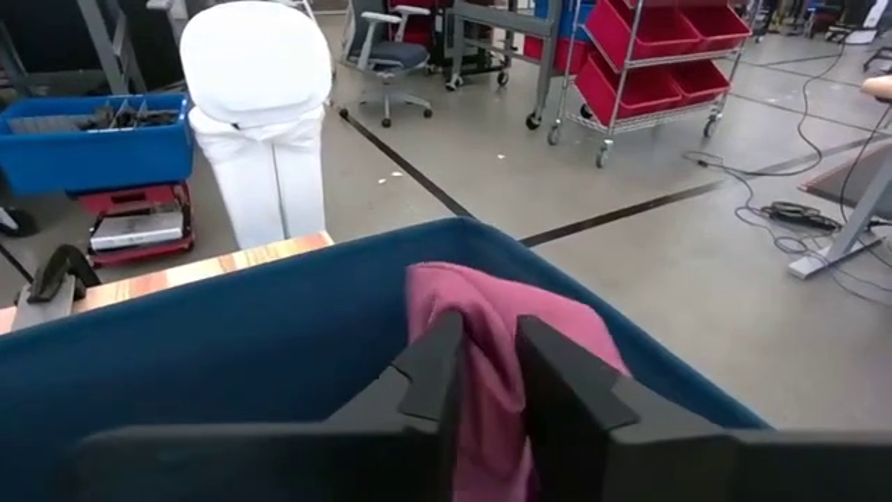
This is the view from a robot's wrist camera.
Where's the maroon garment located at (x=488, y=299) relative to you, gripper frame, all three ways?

0.001 meters to the left, then 0.007 meters up, then 0.003 meters forward

